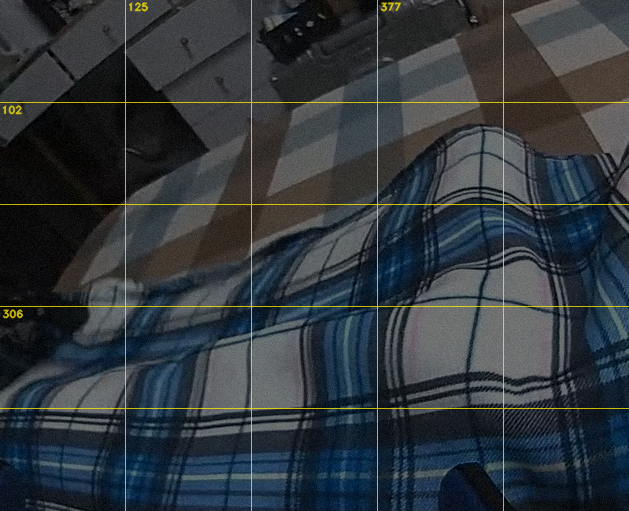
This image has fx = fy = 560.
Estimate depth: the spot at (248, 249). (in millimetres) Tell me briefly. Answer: It's roughly 400 millimeters from the lens.
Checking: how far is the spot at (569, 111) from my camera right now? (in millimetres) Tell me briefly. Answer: 328 millimeters from the camera.
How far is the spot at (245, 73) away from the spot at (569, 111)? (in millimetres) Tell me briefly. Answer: 1238 millimeters
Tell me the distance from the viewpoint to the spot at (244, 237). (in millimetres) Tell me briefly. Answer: About 417 millimeters.
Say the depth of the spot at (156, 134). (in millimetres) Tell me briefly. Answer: Around 1683 millimeters.
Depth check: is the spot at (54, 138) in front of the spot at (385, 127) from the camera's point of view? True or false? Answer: false
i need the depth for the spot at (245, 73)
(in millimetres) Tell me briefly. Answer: It's roughly 1450 millimeters from the lens.
